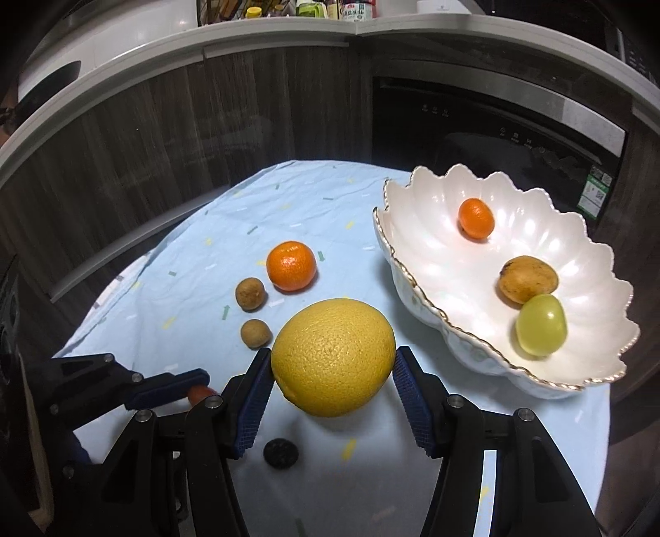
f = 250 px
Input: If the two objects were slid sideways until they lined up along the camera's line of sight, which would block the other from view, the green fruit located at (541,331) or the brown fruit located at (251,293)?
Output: the green fruit
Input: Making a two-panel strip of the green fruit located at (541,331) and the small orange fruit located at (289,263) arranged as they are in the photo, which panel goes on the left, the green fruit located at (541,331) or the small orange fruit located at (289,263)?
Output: the small orange fruit
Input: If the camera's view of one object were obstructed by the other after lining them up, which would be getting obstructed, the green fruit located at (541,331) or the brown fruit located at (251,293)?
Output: the brown fruit
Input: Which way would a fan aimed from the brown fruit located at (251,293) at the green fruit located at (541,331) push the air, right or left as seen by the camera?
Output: right
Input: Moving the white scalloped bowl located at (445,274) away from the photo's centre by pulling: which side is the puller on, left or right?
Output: right
